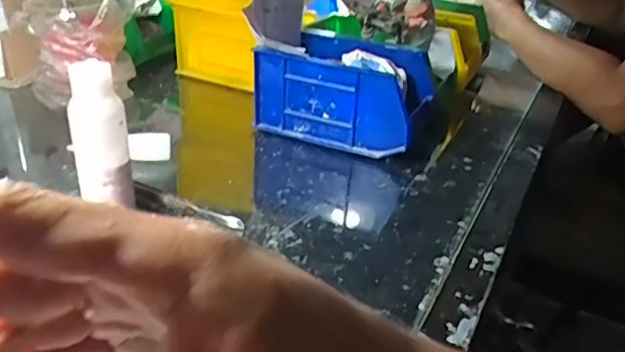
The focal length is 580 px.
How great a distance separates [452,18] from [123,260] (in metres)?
0.651

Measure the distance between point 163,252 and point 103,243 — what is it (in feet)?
0.044

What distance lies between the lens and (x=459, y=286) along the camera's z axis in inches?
15.87

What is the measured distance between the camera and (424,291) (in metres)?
0.393

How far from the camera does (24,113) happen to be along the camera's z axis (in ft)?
2.227

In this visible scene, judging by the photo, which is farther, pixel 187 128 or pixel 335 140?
pixel 187 128

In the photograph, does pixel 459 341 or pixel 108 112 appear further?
pixel 108 112

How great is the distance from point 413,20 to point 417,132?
133 mm

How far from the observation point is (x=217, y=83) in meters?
0.718

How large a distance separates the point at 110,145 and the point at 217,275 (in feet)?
0.990

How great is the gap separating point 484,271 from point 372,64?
0.830 ft

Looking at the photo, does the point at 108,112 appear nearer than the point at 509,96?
Yes

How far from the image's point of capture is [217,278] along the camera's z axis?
138mm

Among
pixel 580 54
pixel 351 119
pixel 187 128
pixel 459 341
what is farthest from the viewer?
pixel 187 128

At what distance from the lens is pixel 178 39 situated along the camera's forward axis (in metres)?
0.733

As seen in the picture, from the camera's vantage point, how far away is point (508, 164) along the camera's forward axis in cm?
57.3

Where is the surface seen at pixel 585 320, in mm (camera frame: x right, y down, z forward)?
(447, 236, 956)

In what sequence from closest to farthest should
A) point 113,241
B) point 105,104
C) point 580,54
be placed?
point 113,241, point 105,104, point 580,54

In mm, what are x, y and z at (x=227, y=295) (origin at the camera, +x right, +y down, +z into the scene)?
(-20, 28, 137)

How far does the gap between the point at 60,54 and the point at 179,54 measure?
162 mm

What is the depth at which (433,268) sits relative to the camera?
1.366ft

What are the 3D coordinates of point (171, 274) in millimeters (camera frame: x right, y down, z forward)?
(-33, 23, 137)

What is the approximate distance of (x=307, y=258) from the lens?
412mm
